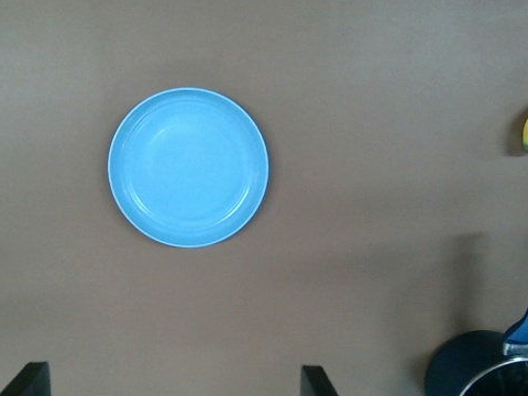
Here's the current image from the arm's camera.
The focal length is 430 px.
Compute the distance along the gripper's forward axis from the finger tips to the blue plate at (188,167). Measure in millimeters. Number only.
396
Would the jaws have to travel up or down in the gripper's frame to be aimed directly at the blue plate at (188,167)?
up
